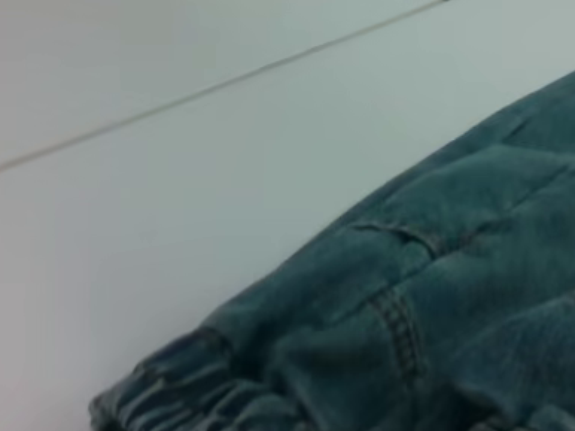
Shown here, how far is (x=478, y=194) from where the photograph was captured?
36.1cm

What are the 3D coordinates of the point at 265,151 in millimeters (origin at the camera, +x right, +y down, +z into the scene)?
(-10, -29, 402)

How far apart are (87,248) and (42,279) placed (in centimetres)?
2.2

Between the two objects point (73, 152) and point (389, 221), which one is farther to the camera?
point (73, 152)

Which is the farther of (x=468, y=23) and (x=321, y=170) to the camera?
(x=468, y=23)

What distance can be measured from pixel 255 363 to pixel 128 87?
0.202 meters

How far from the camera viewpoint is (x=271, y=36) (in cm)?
48.8

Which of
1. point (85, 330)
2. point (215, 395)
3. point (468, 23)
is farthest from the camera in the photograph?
point (468, 23)

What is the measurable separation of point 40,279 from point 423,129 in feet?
0.614

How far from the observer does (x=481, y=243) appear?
0.339 meters

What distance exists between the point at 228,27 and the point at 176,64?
0.050 metres

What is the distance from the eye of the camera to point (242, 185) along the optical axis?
0.382m

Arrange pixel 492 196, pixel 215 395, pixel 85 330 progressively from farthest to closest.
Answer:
pixel 492 196 > pixel 85 330 > pixel 215 395

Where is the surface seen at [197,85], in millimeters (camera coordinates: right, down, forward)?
(-44, -64, 445)

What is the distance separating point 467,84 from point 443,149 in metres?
0.069

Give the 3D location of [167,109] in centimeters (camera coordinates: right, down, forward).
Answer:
(-5.7, -5.0, 42.7)

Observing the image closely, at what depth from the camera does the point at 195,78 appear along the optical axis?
450 millimetres

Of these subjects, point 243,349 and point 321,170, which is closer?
point 243,349

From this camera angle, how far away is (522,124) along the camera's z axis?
0.415 metres

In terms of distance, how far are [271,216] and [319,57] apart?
13.6 cm

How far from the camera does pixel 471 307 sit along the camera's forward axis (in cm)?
31.2

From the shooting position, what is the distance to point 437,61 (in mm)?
472

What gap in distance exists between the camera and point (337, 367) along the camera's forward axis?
28.6 centimetres
